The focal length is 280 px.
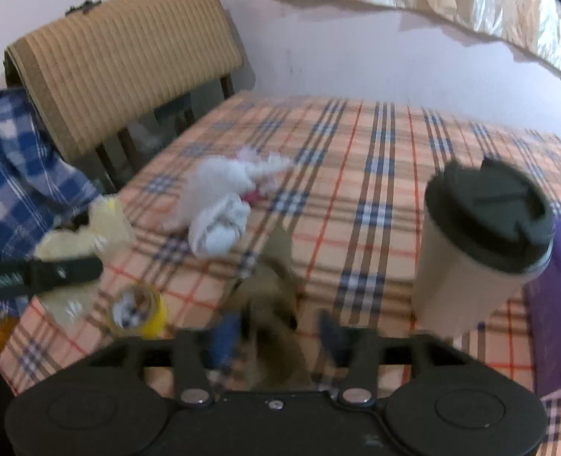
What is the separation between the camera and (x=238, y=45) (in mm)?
1050

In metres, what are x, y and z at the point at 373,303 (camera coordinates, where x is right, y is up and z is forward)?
(0.077, -0.061, 0.216)

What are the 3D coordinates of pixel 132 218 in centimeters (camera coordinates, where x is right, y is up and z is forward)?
(-19.4, 1.5, 33.0)

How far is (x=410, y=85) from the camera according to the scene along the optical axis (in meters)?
0.871

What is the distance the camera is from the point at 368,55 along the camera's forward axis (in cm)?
86.9

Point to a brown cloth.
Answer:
[270, 282]

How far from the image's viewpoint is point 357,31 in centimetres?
82.0

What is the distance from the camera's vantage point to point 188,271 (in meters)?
0.267

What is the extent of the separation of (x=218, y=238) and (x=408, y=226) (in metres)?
0.191

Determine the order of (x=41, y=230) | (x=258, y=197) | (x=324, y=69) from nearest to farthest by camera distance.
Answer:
1. (x=258, y=197)
2. (x=41, y=230)
3. (x=324, y=69)

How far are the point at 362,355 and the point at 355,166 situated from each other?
1.028 feet

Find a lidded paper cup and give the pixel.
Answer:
[475,249]

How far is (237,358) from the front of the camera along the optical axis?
0.196 meters

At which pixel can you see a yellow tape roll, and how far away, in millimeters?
[140, 312], 226 millimeters

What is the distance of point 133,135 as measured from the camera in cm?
129.0

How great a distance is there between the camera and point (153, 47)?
2.206ft

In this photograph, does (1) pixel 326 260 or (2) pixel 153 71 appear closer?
(1) pixel 326 260

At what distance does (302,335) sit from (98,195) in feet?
2.301

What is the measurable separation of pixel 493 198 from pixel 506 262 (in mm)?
37

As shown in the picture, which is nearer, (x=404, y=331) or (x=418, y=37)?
(x=404, y=331)
